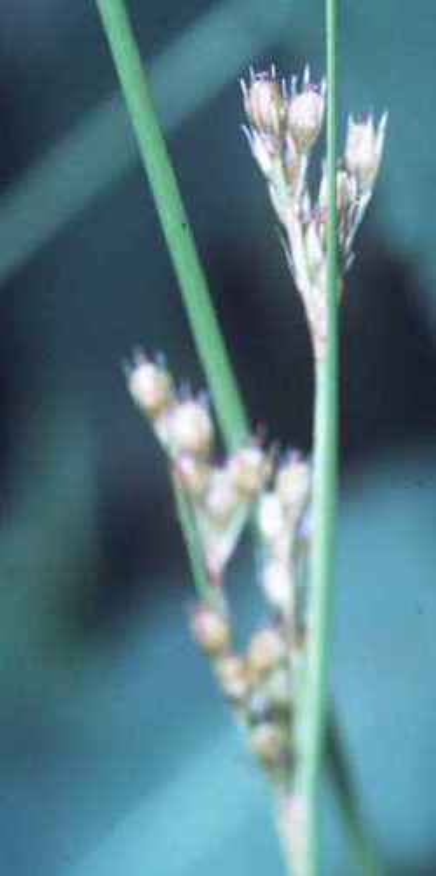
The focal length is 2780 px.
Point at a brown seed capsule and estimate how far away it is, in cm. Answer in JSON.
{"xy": [365, 149], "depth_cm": 16.6}
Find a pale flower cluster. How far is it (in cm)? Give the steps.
Pixel: (292, 189)
Opposite edges: (292, 81), (323, 353)
Span in pixels = √((323 - 292)² + (353 - 81)²) = 274 px
Physical span ≈ 1.6 cm
Distance from the camera = focal length × physical span / span in pixels = 2780 × 1.6 / 274 = 16.2 cm
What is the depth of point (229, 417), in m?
0.156
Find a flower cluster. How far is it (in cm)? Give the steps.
Pixel: (218, 543)
Opposite edges: (163, 365), (288, 780)
Span in pixels = √((288 - 163)² + (780 - 365)²) = 433 px
Physical span ≈ 2.4 cm
Distance from the camera = focal length × physical span / span in pixels = 2780 × 2.4 / 433 = 15.4 cm
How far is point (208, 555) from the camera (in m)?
0.153
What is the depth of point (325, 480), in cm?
15.3
